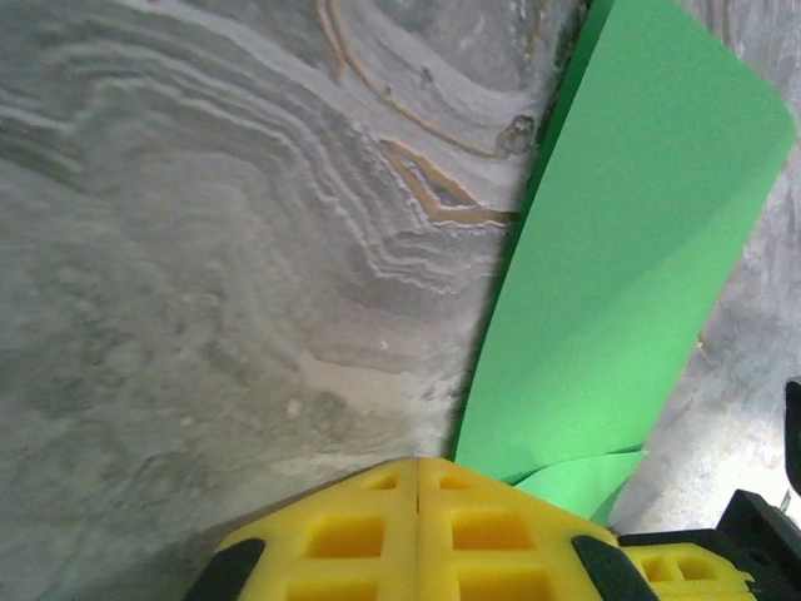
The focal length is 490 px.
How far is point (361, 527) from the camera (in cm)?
7.2
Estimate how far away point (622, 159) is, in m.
0.103
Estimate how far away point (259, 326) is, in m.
0.064
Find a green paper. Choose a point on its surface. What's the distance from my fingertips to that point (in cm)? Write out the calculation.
Where the fingertips would meet: at (413, 486), depth ≈ 9.3 cm
Green paper: at (666, 147), depth ≈ 11.3 cm
Forward = object depth − fingertip depth = 11.3 − 9.3 = 2.0 cm
Right of the fingertips ≈ 5.9 cm
Down from the fingertips ≈ -7.1 cm
Total distance = √(forward² + right² + down²) = √(2.0² + 5.9² + (-7.1)²) = 9.4 cm
